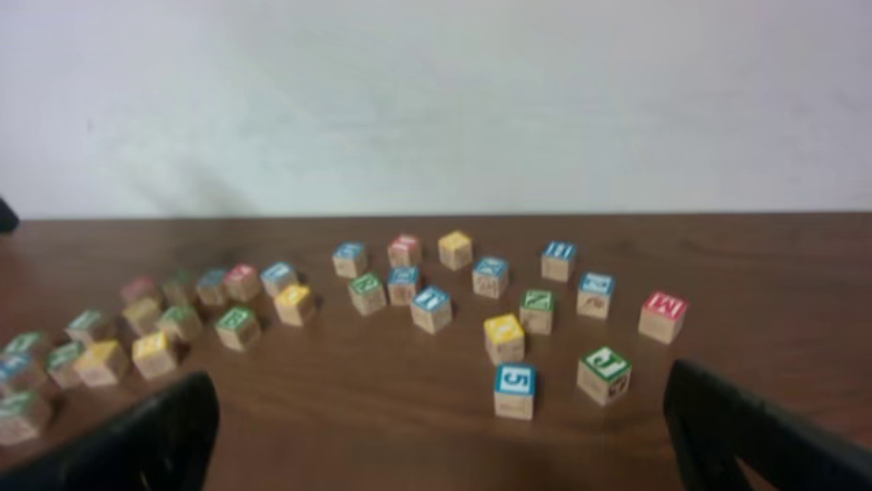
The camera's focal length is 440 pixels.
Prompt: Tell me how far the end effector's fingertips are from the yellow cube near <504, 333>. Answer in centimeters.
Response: 31.5

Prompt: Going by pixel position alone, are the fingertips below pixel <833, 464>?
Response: no

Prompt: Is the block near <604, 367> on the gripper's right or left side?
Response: right

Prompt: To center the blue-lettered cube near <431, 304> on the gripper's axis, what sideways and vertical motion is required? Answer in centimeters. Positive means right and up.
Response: (-0.3, -16.9)

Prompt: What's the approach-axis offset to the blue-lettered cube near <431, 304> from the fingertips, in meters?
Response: 0.306

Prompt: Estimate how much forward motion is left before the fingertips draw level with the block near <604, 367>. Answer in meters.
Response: 0.212

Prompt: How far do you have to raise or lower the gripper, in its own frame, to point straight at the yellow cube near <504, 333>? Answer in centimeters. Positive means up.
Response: -16.9

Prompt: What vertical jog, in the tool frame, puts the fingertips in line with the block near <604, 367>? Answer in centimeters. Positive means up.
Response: -16.8

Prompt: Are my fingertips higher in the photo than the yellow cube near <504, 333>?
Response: no

